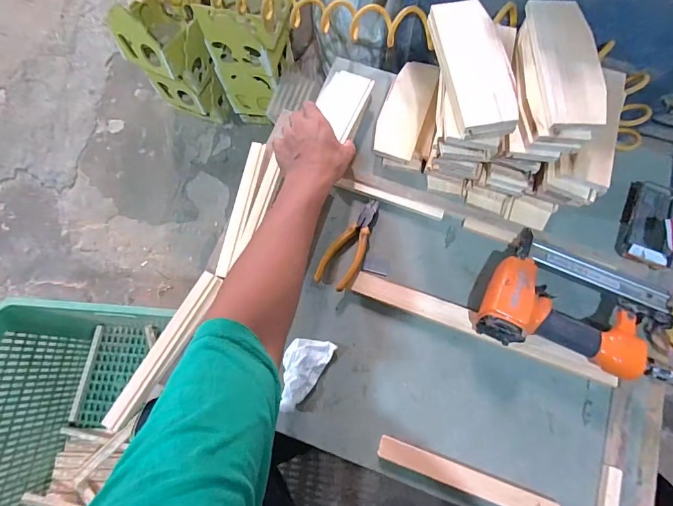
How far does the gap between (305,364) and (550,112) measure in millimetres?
428

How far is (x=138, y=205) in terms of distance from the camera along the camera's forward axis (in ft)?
3.663

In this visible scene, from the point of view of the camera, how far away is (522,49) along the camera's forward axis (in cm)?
45.3

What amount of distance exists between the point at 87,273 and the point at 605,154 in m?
1.218

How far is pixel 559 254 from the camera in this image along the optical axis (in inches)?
20.71

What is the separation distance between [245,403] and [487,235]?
0.431 meters

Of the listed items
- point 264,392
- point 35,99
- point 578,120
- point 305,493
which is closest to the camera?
point 264,392

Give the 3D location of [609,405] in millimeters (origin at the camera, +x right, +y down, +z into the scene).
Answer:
(365, 203, 487)

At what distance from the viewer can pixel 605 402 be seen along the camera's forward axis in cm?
48.9

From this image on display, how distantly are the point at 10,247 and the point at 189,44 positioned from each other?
77.5cm

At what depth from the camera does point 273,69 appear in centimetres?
93.3

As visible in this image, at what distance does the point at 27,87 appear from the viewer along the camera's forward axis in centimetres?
123.7

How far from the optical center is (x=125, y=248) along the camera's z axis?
1093mm

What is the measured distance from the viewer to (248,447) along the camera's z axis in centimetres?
26.2

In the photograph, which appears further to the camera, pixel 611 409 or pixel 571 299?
pixel 571 299

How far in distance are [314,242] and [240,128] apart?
775mm

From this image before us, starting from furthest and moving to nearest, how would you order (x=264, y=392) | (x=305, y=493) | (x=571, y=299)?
(x=305, y=493), (x=571, y=299), (x=264, y=392)

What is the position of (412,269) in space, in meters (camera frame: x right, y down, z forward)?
(0.114, 0.025, 0.554)

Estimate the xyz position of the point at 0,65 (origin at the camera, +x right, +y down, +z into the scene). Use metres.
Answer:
(-1.091, -0.610, 1.242)

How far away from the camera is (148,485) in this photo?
21.5 centimetres

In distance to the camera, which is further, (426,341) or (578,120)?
(426,341)

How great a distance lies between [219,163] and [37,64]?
71.1 cm

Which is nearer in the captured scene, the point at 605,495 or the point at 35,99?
the point at 605,495
